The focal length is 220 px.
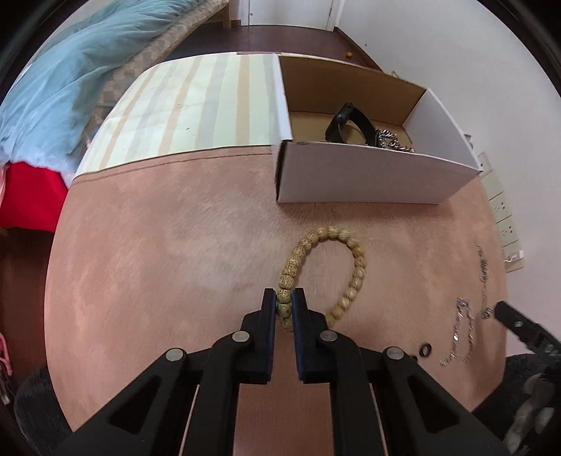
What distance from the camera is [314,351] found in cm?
6.9

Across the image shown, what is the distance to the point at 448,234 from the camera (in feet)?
0.574

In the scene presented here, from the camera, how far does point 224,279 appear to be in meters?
0.143

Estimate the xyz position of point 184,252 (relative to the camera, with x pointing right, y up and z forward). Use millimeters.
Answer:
(-72, -10, 147)

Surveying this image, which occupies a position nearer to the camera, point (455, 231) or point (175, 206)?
point (175, 206)

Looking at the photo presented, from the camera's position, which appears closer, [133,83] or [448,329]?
[448,329]

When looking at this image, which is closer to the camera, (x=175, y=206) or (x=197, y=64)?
(x=175, y=206)

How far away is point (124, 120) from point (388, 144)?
1.057 feet

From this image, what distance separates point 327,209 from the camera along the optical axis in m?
0.168

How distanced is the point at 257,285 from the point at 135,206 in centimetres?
12.6

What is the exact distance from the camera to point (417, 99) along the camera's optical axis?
17.3cm

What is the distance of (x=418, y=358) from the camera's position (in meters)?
0.133

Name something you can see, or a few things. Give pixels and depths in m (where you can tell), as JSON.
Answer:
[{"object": "beaded bracelet", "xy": [326, 270]}, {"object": "box", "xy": [368, 182], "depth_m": 0.141}, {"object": "black band", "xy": [351, 121]}]

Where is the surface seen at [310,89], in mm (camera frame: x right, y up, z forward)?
(29, 145, 174)

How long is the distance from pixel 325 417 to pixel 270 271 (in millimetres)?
121

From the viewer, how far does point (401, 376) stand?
0.050 meters

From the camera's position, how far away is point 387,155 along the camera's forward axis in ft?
0.361

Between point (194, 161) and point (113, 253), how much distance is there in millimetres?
108
